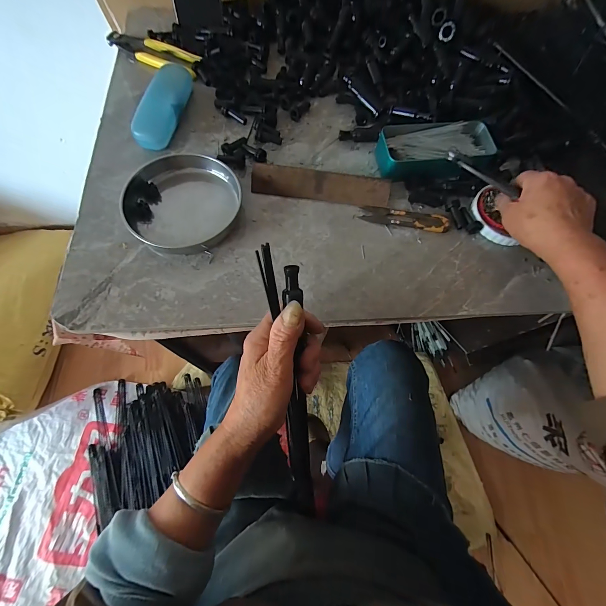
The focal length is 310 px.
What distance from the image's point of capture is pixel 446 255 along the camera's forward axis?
1.286 ft

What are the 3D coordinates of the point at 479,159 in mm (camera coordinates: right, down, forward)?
(247, -201, 430)

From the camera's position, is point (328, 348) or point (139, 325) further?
point (328, 348)

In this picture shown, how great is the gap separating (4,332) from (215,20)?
42.07 inches

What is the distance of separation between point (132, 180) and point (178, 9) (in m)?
0.380

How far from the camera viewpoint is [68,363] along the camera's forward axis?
1.096 m

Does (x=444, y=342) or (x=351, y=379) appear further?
(x=444, y=342)

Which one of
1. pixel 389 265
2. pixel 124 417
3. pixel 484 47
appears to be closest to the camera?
pixel 389 265

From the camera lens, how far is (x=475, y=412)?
3.246ft

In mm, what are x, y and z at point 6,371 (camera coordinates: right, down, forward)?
(-911, 210, 943)

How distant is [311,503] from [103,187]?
0.508 m

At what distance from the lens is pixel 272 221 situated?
400 mm

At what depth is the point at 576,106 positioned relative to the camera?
491mm

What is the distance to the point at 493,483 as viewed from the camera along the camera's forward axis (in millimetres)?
1035

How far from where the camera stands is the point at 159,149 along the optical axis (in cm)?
43.2

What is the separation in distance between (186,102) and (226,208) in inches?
8.14

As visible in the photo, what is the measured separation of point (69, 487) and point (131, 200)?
3.448 ft

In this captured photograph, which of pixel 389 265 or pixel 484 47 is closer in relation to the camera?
pixel 389 265

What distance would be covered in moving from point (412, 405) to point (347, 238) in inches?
11.43

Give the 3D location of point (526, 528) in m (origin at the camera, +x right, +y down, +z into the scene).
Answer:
(0.721, 0.727, 0.989)

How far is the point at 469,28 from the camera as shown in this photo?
53.4cm

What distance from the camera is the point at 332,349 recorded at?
1101mm

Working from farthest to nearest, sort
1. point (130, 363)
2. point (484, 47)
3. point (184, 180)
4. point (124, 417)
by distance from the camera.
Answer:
point (130, 363), point (124, 417), point (484, 47), point (184, 180)
